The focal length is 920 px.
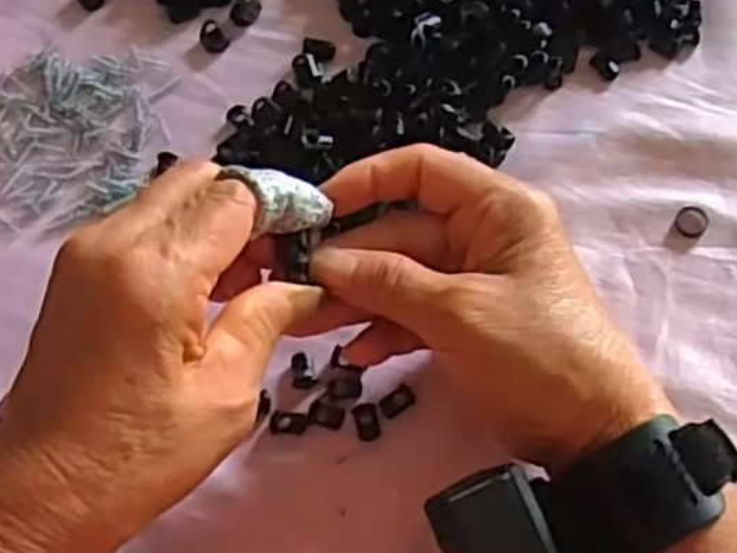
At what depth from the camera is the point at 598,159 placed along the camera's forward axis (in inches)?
15.64

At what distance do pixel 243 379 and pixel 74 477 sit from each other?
0.186 ft

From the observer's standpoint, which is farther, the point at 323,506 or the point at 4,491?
the point at 323,506

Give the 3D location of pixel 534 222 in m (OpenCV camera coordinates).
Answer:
(0.058, -0.019, 0.314)

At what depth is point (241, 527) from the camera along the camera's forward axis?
35.3 cm

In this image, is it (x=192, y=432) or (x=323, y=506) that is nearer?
(x=192, y=432)

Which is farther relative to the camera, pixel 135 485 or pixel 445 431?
pixel 445 431

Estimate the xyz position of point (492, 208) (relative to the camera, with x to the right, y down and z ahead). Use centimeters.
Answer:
(4.3, -2.4, 31.7)

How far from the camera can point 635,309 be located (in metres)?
0.376

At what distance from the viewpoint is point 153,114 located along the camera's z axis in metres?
0.433

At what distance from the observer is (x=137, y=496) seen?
0.270m

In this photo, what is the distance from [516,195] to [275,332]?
96 millimetres

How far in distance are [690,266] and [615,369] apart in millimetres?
105

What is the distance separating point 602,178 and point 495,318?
12.9cm

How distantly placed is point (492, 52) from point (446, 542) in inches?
8.84

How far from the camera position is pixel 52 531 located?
26.1 centimetres

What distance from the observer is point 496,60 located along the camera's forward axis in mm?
415

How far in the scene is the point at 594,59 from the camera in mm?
420

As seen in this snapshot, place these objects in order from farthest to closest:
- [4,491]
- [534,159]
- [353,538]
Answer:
[534,159]
[353,538]
[4,491]

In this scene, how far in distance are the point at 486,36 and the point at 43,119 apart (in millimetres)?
211

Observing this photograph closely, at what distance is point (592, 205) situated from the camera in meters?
0.392

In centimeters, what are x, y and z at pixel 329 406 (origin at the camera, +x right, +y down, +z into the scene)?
(-1.5, 5.1, 36.8)

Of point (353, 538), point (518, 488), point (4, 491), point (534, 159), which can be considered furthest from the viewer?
point (534, 159)
